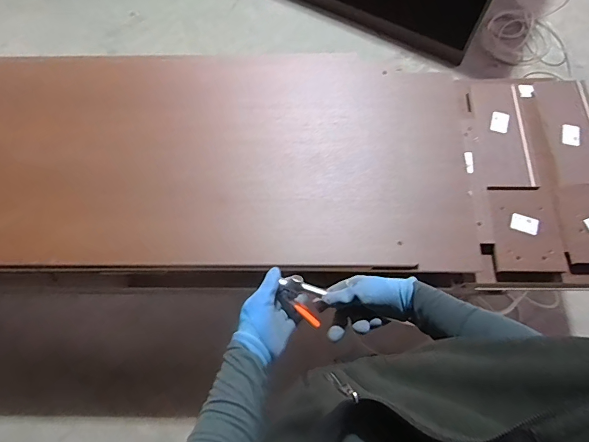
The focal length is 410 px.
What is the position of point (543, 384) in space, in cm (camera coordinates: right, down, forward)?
(17.1, 11.2, 28.1)

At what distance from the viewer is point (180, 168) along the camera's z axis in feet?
3.461

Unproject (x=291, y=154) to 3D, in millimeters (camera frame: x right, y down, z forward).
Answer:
(-8, -168, 1028)

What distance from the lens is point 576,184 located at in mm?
1075

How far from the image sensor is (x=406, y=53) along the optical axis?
1.985 meters

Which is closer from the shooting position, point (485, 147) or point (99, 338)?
point (485, 147)

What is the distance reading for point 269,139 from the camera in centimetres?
103.3

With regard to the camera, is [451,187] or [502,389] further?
[451,187]

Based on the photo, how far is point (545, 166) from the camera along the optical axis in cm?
109.8

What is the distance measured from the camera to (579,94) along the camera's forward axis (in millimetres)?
1149

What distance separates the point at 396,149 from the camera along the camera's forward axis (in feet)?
3.436

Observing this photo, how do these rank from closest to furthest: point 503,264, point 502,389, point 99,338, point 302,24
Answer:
point 502,389 < point 503,264 < point 99,338 < point 302,24

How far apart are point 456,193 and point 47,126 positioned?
3.565 ft

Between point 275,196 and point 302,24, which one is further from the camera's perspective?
point 302,24

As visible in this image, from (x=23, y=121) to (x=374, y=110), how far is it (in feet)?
3.049

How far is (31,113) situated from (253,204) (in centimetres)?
64.8

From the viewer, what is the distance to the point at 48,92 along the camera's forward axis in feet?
3.580

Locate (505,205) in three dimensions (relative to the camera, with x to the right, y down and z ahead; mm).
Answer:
(542, -39, 1048)

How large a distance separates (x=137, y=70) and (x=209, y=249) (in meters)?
0.497

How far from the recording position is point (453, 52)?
1969 mm

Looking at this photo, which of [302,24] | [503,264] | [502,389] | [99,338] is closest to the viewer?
[502,389]

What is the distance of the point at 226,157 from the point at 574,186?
0.913 meters

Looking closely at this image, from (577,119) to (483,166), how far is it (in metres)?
0.324
